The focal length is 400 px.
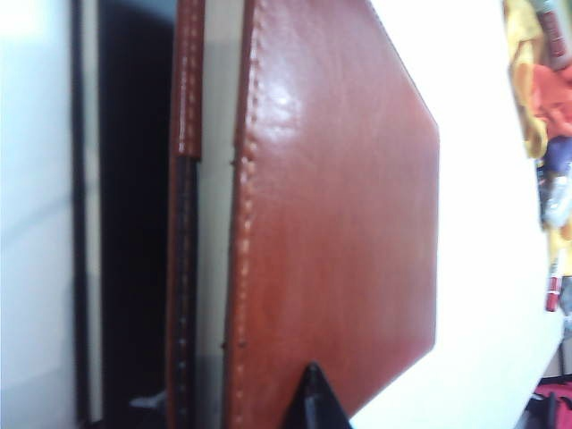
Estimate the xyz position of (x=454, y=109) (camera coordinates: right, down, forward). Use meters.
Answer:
(0.164, -0.108, 0.416)

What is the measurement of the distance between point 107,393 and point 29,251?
0.180 ft

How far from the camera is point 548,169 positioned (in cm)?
78.3

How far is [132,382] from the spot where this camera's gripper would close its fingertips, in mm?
72

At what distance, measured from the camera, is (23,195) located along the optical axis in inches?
4.86

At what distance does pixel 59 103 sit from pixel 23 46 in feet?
0.06

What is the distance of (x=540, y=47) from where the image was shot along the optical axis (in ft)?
2.13

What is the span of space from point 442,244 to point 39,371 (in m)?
0.33

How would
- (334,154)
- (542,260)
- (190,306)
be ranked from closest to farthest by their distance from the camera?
1. (190,306)
2. (334,154)
3. (542,260)

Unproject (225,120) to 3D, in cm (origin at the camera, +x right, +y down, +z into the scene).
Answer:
(-1.4, -2.0, 8.5)

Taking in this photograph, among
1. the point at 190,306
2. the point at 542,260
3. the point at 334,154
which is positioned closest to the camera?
the point at 190,306

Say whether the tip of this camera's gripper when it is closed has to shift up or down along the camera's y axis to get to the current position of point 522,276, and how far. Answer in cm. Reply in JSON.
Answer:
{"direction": "down", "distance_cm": 5.5}

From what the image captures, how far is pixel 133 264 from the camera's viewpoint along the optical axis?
147 millimetres

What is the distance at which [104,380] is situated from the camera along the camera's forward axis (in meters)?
0.14

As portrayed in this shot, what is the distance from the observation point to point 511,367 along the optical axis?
55.5 cm

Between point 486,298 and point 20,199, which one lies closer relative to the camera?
point 20,199

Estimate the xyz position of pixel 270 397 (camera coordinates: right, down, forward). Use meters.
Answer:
(-0.005, 0.038, 0.086)

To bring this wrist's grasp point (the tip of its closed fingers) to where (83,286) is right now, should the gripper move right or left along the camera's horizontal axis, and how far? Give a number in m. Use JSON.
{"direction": "left", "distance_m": 0.061}

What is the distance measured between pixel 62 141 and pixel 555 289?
86.0cm

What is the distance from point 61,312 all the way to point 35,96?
6.8cm

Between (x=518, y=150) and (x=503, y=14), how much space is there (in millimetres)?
199

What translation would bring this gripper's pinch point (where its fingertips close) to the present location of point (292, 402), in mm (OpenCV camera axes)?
(9, 5, -2)

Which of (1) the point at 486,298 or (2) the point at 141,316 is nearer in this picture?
(2) the point at 141,316

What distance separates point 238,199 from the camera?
0.08 meters

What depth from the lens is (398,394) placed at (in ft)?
0.99

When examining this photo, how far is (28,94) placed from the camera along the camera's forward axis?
0.410 feet
